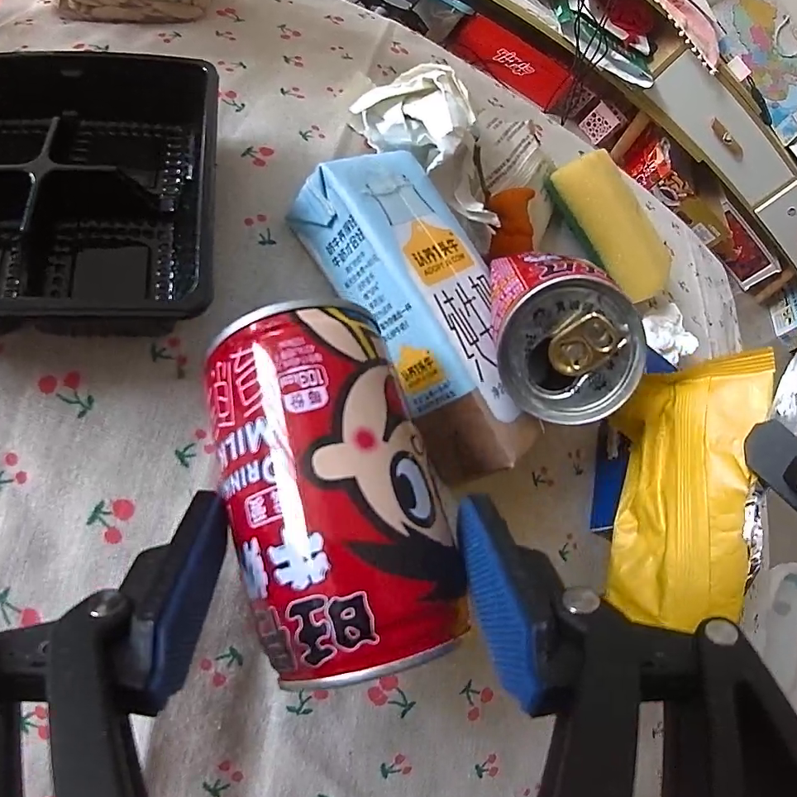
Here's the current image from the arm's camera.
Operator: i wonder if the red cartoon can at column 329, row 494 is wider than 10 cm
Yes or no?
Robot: no
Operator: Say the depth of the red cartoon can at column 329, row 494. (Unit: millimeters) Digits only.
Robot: 99
